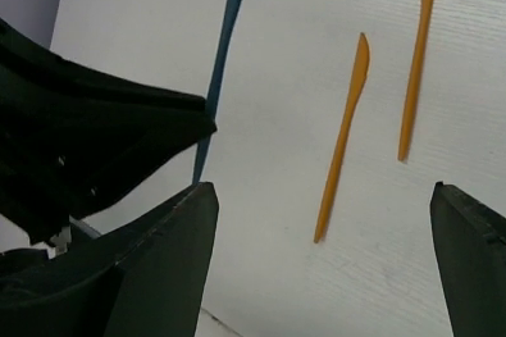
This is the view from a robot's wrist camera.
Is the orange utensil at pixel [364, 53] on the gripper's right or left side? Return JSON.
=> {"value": "right"}
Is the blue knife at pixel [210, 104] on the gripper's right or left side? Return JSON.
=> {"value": "left"}
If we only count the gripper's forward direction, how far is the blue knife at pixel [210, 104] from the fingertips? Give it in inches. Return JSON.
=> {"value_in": 4.7}
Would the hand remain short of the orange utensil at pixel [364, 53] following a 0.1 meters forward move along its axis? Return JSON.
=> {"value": true}
